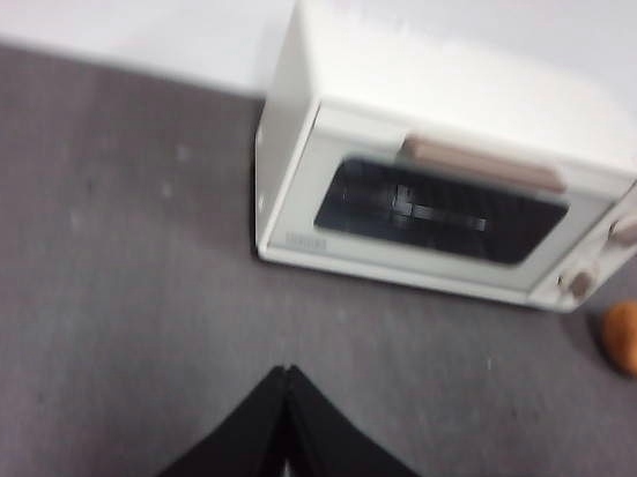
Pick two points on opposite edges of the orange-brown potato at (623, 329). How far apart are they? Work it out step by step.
Actual size ~ 7.5 cm
Opposite edges: (623, 302), (623, 369)
Size in pixels = 369 - 302 = 67 px
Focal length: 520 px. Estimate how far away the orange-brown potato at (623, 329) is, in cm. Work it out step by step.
Depth = focal length * actual size / size in pixels = 520 * 7.5 / 67 = 58.2 cm
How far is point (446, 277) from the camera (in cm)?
53.8
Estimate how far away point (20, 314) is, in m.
0.409
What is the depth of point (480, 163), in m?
0.410
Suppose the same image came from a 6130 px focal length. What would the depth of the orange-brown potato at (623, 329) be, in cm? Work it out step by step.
Depth = focal length * actual size / size in pixels = 6130 * 7.5 / 67 = 686.2 cm
